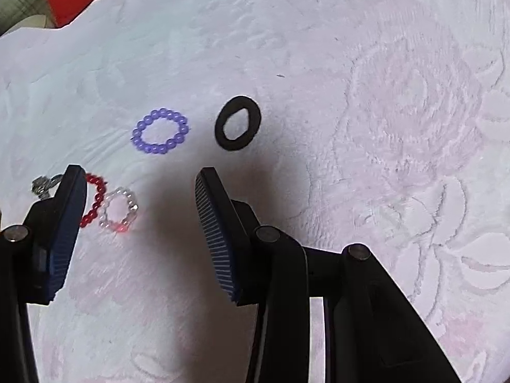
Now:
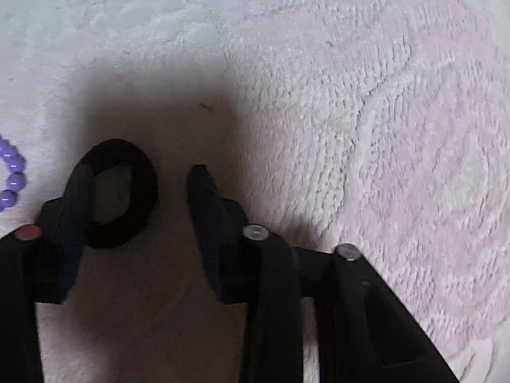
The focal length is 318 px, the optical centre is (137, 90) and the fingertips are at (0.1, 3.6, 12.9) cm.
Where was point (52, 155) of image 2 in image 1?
[202, 113]
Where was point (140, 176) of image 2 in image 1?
[252, 111]
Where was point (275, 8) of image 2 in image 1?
[309, 25]
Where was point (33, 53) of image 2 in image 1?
[179, 65]
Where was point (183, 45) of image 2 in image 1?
[265, 50]
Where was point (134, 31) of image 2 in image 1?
[238, 46]
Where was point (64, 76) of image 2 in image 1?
[203, 73]
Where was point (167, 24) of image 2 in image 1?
[256, 41]
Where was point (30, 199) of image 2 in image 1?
[190, 138]
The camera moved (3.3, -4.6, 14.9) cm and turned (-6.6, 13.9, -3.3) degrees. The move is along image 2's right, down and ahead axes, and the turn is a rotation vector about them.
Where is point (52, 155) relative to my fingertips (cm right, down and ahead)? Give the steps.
Match in image 1: (202, 113)
Lens distortion: small
With the camera's turn undone = (202, 113) rotated by (6.6, -13.9, 3.3) degrees = (124, 77)
Disparity in y = 77 - 155 = -78 px
Pixels from centre = 77 - 90 = -13 px
Depth = (focal length * move down - pixels from centre * move ahead) / disparity = (318 * (-4.6) - (-13) * 14.9) / (-78) = (-1462.8 - (-193.7)) / (-78) = -1269.1 / (-78) = 16.3 cm
Right of the camera: about -4.6 cm
Down from the camera: about 3.5 cm
From the fingertips = (right, down, depth) - fingertips = (-4.6, 3.5, 16.3) - (0.1, 3.6, 12.9) = (-4.7, -0.1, 3.4) cm
Between the fingers? no
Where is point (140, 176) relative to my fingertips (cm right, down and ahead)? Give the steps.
Match in image 1: (252, 111)
Lens distortion: small
With the camera's turn undone = (252, 111) rotated by (6.6, -13.9, 3.3) degrees = (170, 78)
Disparity in y = 78 - 176 = -98 px
Pixels from centre = 78 - 90 = -12 px
Depth = (focal length * move down - pixels from centre * move ahead) / disparity = (318 * (-4.6) - (-12) * 14.9) / (-98) = (-1462.8 - (-178.8)) / (-98) = -1284 / (-98) = 13.1 cm
Right of the camera = (x - centre x) * depth / focal length = (140 - 137) * 13.1 / 318 = 0.1 cm
Down from the camera = (y - centre y) * depth / focal length = (176 - 90) * 13.1 / 318 = 3.5 cm
From the fingertips = (right, down, depth) - fingertips = (0.1, 3.5, 13.1) - (0.1, 3.6, 12.9) = (0.0, -0.1, 0.2) cm
Between the fingers? yes
